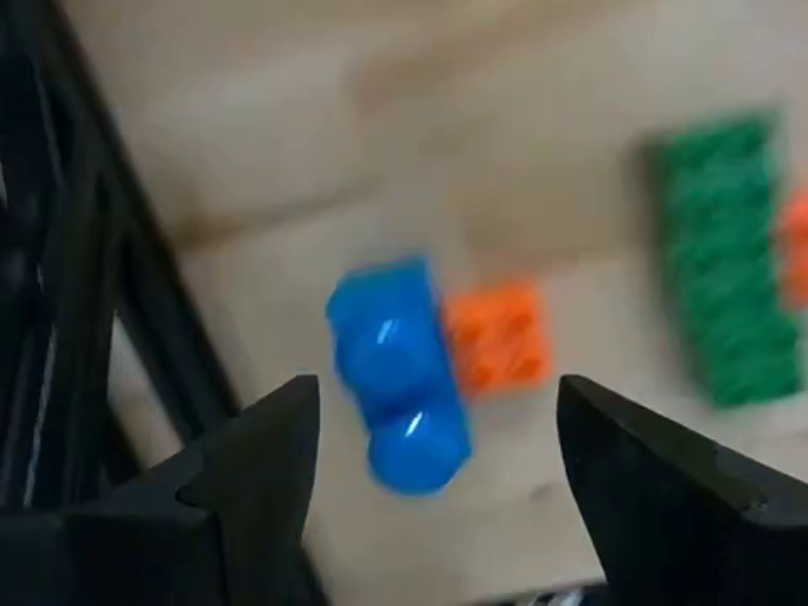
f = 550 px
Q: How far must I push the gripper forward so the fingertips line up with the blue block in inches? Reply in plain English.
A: Moving straight along its axis, the tool tip reaches the level of the blue block after 1.6 inches.
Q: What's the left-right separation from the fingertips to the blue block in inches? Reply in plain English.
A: Compared with the fingertips, the blue block sits off to the side by 0.4 inches to the left.
